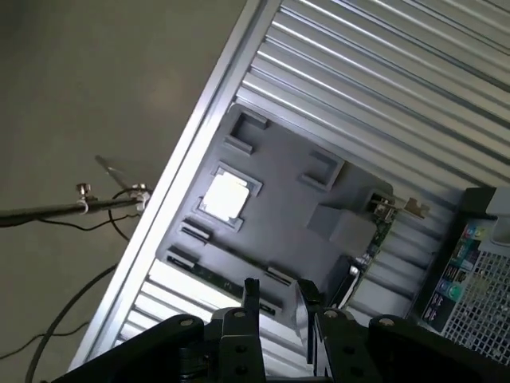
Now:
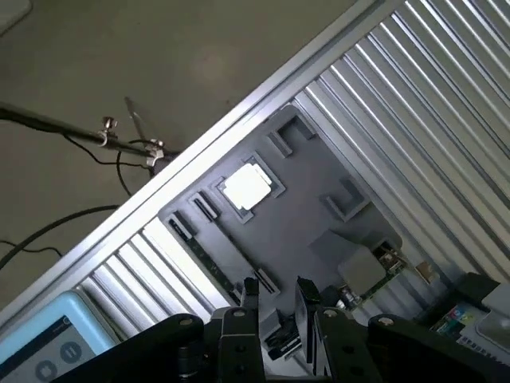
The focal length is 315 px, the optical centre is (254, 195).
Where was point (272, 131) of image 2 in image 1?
[227, 136]
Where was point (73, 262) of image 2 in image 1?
[98, 331]
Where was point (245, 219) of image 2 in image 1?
[237, 226]
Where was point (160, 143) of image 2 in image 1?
[142, 185]
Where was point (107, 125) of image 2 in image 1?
[83, 192]
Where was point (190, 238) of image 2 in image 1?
[192, 266]
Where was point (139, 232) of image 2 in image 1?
[146, 279]
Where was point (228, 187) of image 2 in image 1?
[208, 205]
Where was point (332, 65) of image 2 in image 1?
[258, 50]
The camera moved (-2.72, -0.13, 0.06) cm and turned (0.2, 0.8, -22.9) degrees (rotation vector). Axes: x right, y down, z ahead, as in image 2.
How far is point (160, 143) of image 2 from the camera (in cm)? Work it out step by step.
Match in image 1: (142, 185)
Lens distortion: small
With the camera's turn undone = (142, 185) rotated by (-0.2, -0.8, 22.9) degrees = (150, 142)
Shift in x = 150 - 160 = -10 px
Pixels from centre = 150 - 254 = -104 px
Depth = (focal length × move right - pixels from centre × move ahead) / shift = (315 × (-2.72) - (-104) × 0.06) / (-10) = (-856.8 - (-6.24)) / (-10) = -850.56 / (-10) = 85.1 cm
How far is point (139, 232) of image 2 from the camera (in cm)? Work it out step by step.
Match in image 1: (146, 279)
Lens distortion: small
With the camera's turn undone = (146, 279) rotated by (-0.2, -0.8, 22.9) degrees = (116, 231)
Shift in x = 116 - 139 = -23 px
Pixels from centre = 116 - 254 = -138 px
Depth = (focal length × move right - pixels from centre × move ahead) / shift = (315 × (-2.72) - (-138) × 0.06) / (-23) = (-856.8 - (-8.28)) / (-23) = -848.52 / (-23) = 36.9 cm
